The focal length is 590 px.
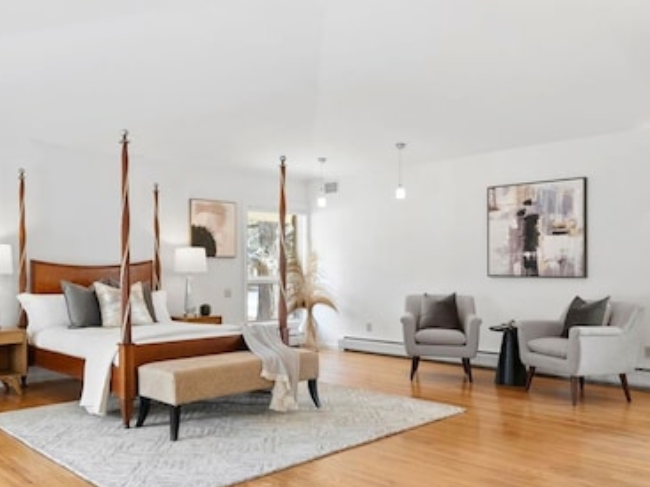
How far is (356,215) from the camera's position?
8396mm

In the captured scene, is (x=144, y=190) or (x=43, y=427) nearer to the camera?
(x=43, y=427)

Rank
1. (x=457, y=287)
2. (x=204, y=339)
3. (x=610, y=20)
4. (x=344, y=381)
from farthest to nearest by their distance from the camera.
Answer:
(x=457, y=287)
(x=344, y=381)
(x=204, y=339)
(x=610, y=20)

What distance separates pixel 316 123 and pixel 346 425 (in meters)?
2.75

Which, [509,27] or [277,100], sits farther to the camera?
[277,100]

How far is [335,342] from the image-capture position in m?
8.56

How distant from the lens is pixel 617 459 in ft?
12.2

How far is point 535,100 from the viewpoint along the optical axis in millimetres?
5117

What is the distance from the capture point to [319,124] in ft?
18.4

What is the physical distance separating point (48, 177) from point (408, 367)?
4457mm

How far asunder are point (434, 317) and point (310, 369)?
2208mm

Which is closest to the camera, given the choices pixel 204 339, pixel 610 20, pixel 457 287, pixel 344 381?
pixel 610 20

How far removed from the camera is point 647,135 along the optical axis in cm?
612

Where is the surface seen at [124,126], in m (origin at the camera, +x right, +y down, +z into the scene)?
(-1.85, -1.08, 5.29)

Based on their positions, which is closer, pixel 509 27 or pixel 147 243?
pixel 509 27

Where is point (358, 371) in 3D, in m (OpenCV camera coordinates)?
(0.35, 1.42, 6.62)

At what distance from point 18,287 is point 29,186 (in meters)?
1.04

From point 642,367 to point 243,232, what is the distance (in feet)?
15.3

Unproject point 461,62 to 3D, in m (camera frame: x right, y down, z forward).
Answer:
(0.88, -1.19, 4.15)

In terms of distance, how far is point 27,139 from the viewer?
18.3ft

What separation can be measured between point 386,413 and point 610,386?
8.61ft

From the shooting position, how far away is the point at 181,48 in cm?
359

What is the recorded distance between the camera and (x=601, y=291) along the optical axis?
6.35 meters
